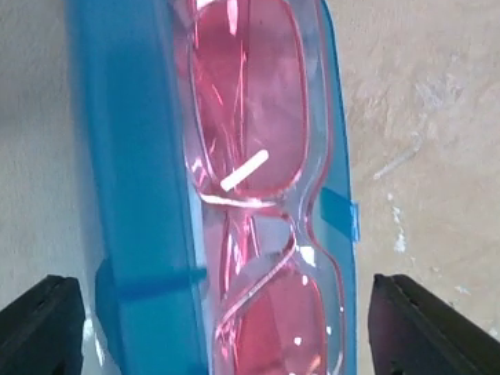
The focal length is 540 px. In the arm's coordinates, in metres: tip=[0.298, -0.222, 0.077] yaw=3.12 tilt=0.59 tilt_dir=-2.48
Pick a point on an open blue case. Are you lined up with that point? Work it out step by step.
Open blue case: pixel (128, 195)
Where the gripper would land: (213, 293)
Error right in the image ≈ -0.015 m
Error up in the image ≈ 0.021 m
Image right, in the arm's axes = (cos(yaw), sin(yaw)) = (cos(3.12), sin(3.12)) = (-1.000, 0.022)
Image up, in the arm's axes = (-sin(yaw), cos(yaw)) = (-0.022, -1.000)
Move = error right × image right + error up × image up = -0.015 × (-1.000, 0.022) + 0.021 × (-0.022, -1.000) = (0.015, -0.021) m
New position = tip + move = (0.298, -0.222) + (0.015, -0.021) = (0.313, -0.243) m
Distance to move = √(0.015² + (-0.021)²) = 0.026 m
Lined up (within 0.02 m)? 0.026 ≥ 0.02, so no
